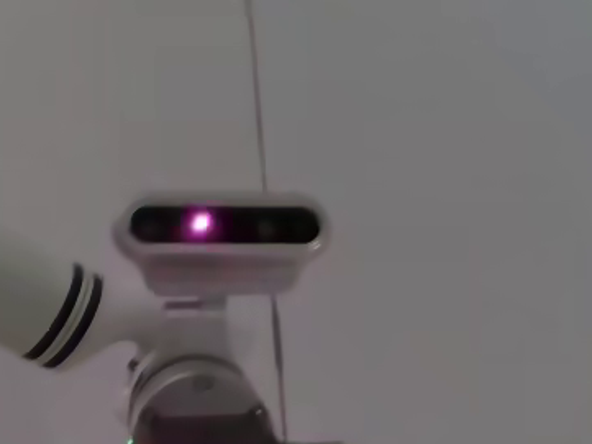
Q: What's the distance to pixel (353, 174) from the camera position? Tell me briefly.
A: Somewhere near 760 millimetres.
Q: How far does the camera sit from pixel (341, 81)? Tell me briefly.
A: It's 755 millimetres away.
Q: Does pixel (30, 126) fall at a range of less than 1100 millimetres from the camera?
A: yep
